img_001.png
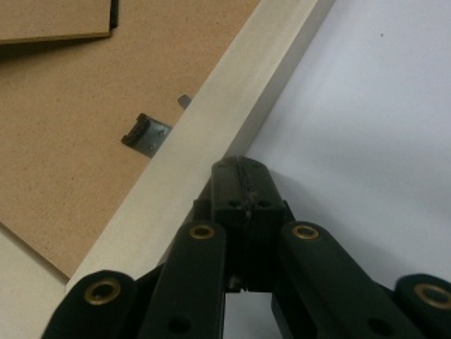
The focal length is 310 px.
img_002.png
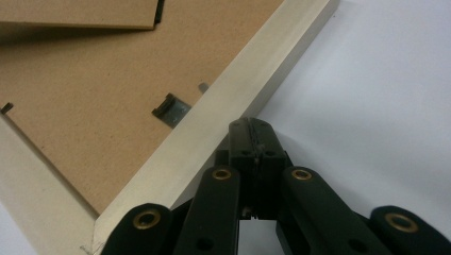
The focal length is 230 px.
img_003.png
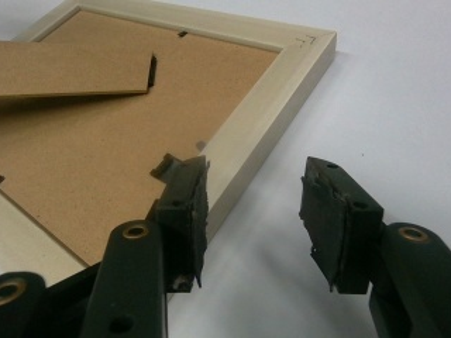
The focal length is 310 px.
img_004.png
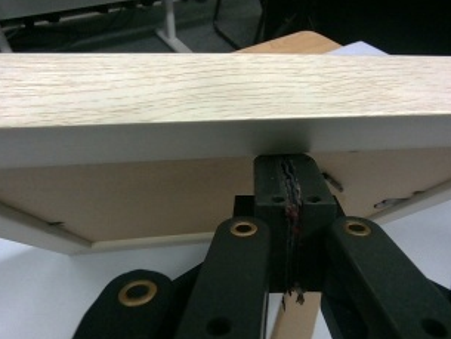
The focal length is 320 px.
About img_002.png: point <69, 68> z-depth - 0.183 m
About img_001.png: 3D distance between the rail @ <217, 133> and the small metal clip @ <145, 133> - 0.041 m
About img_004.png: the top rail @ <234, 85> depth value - 0.082 m
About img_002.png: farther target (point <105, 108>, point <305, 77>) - point <105, 108>
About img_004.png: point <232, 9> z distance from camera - 2.130 m
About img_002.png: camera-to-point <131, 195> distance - 0.106 m
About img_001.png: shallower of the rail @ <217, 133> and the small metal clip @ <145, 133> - the rail
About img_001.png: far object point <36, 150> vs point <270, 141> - point <36, 150>
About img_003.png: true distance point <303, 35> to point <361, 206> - 0.139 m
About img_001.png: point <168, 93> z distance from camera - 0.143 m
